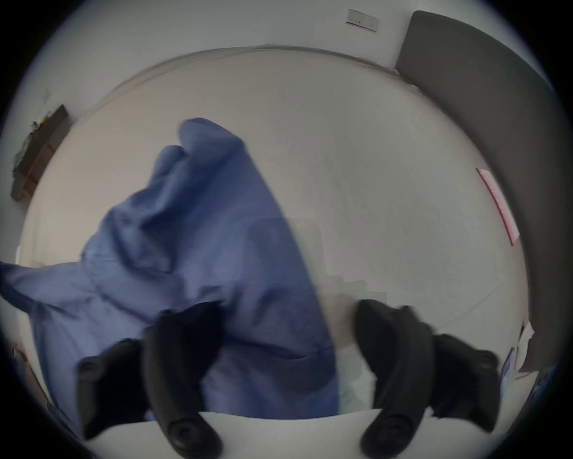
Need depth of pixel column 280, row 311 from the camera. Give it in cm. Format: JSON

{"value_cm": 9.8}

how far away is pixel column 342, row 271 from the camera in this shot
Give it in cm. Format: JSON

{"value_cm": 11.0}

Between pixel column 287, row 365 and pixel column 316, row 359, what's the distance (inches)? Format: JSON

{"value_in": 0.8}

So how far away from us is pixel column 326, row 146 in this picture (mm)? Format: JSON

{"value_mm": 158}

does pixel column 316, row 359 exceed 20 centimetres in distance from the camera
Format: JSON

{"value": false}

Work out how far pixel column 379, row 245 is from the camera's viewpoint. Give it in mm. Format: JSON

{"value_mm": 119}

